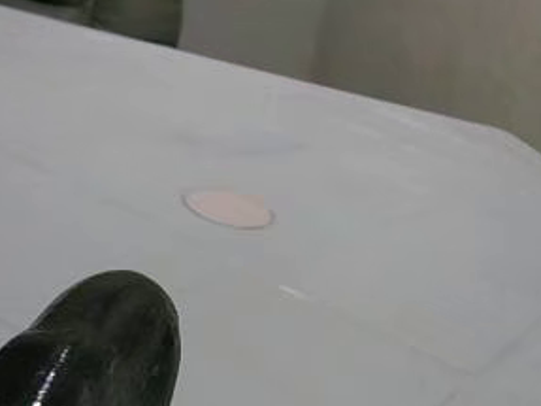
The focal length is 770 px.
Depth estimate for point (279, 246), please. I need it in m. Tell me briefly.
Point (279, 246) is at a depth of 0.396 m.
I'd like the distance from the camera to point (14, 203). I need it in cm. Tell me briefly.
In this image, the depth of point (14, 203) is roughly 36.7 cm.
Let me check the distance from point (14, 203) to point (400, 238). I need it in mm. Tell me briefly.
A string stretched from point (14, 203) to point (400, 238) would measure 213 mm.
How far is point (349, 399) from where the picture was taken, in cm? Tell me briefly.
The estimated depth of point (349, 399) from the camera is 28.1 cm.
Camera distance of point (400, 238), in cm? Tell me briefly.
Point (400, 238) is at a depth of 45.0 cm.
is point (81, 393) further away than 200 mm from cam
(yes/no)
No.
